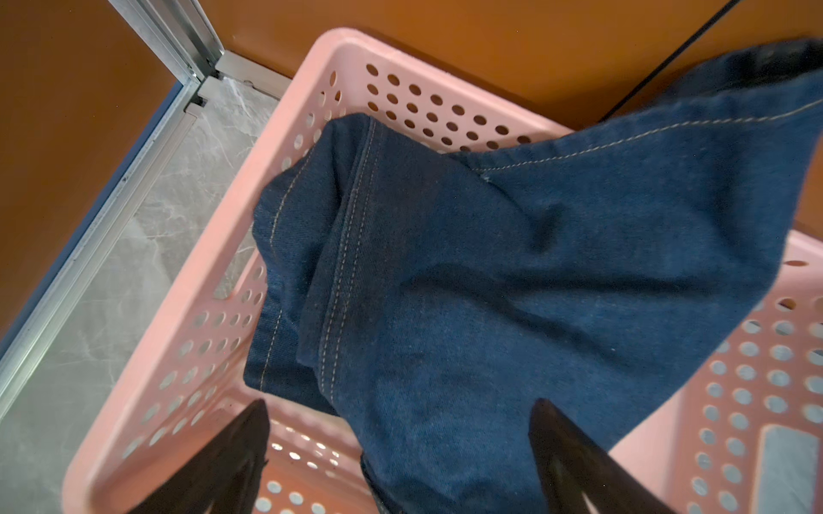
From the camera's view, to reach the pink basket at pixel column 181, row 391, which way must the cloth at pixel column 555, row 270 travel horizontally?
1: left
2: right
1
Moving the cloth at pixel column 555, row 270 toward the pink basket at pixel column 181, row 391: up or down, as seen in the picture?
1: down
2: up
1
